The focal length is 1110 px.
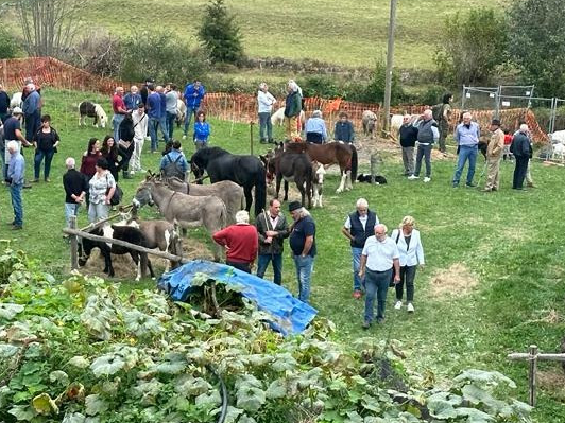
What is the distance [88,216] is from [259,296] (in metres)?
5.95

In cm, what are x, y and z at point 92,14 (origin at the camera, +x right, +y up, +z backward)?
(-960, 1001, -5599)

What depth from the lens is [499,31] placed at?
146 ft

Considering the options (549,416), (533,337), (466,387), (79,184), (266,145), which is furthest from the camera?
(266,145)

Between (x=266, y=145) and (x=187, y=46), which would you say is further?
(x=187, y=46)

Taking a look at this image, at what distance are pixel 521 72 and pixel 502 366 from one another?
2718cm

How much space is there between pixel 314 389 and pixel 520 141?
15.7 m

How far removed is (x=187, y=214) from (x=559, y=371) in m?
7.49

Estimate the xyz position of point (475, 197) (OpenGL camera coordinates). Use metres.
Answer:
(4.19, 0.30, -24.58)

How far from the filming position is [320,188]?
23092 mm

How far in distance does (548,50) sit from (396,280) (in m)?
24.8

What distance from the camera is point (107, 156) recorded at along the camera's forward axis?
2234 centimetres

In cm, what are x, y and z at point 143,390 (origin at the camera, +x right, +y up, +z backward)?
(-134, -174, -1069)

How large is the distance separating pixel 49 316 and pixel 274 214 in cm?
549

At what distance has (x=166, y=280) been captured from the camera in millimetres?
15969

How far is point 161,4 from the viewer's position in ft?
192

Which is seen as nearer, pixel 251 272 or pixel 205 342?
pixel 205 342

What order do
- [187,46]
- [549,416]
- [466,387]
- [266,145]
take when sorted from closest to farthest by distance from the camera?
[466,387]
[549,416]
[266,145]
[187,46]

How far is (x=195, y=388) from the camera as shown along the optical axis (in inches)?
416

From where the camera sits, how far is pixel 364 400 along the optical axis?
34.6 feet

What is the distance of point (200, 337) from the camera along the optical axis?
12.1 metres

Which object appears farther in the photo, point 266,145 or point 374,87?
point 374,87

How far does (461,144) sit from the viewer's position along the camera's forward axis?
25392mm
